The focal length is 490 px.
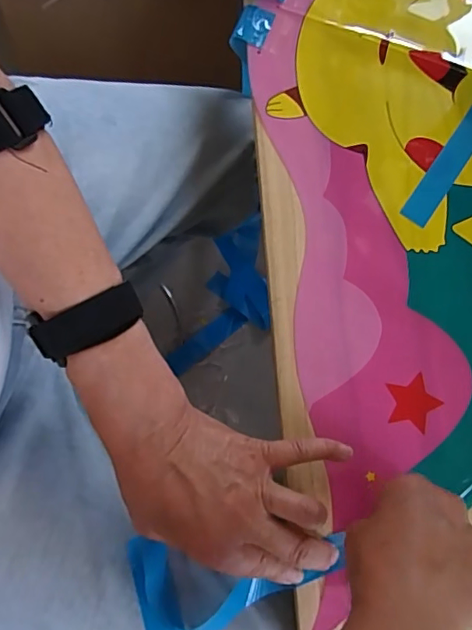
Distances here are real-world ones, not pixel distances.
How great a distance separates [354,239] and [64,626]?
349 mm

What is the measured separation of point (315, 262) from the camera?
15.96 inches

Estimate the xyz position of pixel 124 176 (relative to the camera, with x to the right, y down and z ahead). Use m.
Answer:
(-0.099, -0.126, 0.454)

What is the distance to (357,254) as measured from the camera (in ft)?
1.323

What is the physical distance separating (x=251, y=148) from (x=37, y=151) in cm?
32.8

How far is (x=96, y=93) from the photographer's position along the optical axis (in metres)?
0.471

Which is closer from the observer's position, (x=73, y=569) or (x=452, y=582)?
(x=452, y=582)

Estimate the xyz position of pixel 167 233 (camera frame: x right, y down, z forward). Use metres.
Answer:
(-0.068, -0.085, 0.511)

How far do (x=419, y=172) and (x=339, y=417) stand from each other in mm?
218

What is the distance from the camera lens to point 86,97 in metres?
0.459

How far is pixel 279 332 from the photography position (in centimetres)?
39.5

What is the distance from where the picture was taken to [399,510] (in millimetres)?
284

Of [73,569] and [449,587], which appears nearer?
[449,587]

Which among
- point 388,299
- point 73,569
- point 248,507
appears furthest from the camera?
point 388,299

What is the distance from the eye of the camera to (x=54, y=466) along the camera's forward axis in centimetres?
38.4

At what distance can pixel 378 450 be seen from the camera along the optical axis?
0.373 meters

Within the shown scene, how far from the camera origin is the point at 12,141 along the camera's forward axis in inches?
10.02

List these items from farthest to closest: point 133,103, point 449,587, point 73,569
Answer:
1. point 133,103
2. point 73,569
3. point 449,587

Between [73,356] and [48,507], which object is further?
[48,507]

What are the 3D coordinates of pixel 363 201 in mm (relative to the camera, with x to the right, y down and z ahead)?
(109, -98, 408)

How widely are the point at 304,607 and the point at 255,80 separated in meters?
0.430

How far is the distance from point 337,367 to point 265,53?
0.944 feet

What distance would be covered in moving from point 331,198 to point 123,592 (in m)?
0.334
